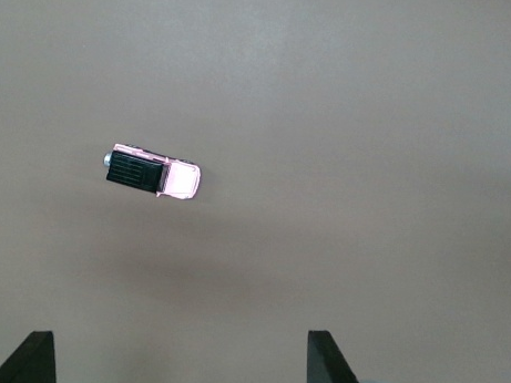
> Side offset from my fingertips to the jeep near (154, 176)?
2.5 in to the left
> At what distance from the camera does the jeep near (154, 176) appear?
22.6 in
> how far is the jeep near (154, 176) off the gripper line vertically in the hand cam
1.1 in up
